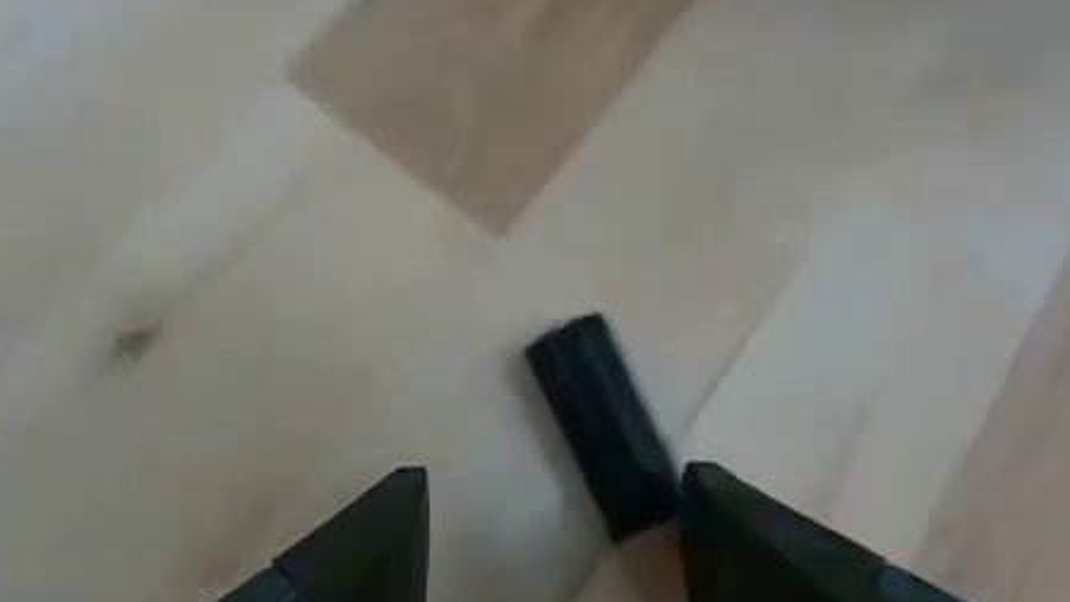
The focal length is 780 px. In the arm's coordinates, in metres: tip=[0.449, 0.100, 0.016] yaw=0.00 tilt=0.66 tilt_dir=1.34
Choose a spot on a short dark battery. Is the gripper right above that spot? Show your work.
Short dark battery: pixel (605, 425)
Where the gripper would land: (530, 512)
Gap right in the picture ≈ 0.011 m
Gap up in the picture ≈ 0.013 m
Picture right, in the arm's axes = (cos(yaw), sin(yaw)) = (cos(0.00), sin(0.00)) = (1.000, 0.000)
Picture up, in the arm's axes = (-sin(yaw), cos(yaw)) = (0.000, 1.000)
Move = gap right × picture right + gap up × picture up = 0.011 × (1.000, 0.000) + 0.013 × (0.000, 1.000) = (0.011, 0.013) m
Target = tip + move = (0.449, 0.100) + (0.011, 0.013) = (0.460, 0.113) m
Length of the move = √(0.011² + 0.013²) = 0.017 m
Lined up (within 0.02 m)? 0.017 < 0.02, so yes
